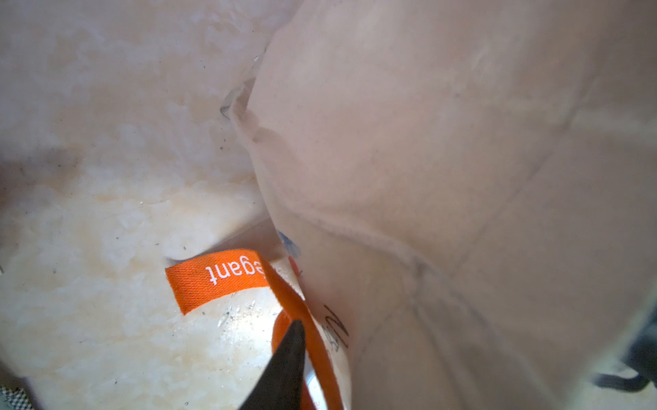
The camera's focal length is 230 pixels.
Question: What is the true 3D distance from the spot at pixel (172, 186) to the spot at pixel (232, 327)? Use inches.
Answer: 5.1

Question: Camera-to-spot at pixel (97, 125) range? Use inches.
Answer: 7.2

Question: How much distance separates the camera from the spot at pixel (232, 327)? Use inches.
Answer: 8.3

